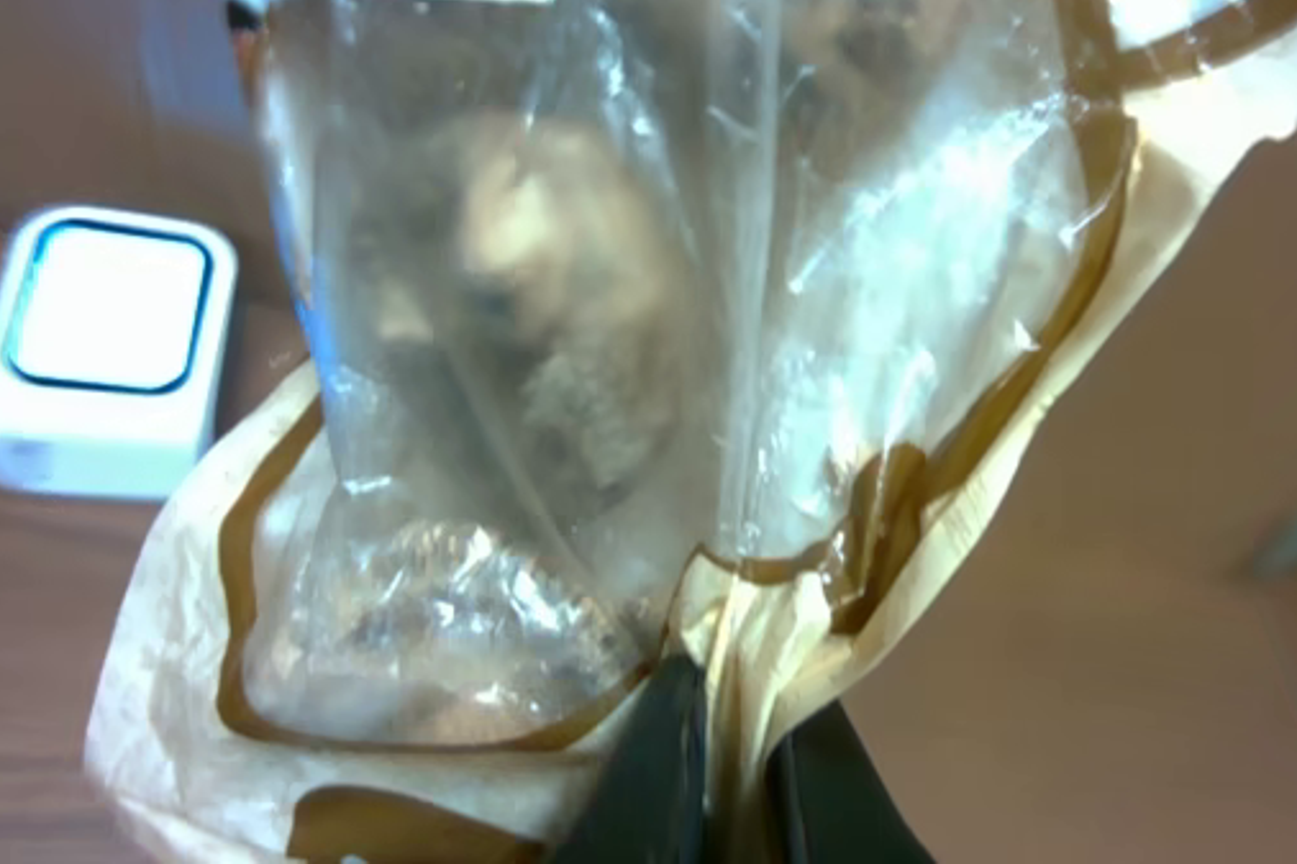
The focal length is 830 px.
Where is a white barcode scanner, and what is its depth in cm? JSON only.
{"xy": [90, 380], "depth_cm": 38.3}
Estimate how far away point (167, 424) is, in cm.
38.8
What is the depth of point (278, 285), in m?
0.502
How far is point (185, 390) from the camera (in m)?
0.395
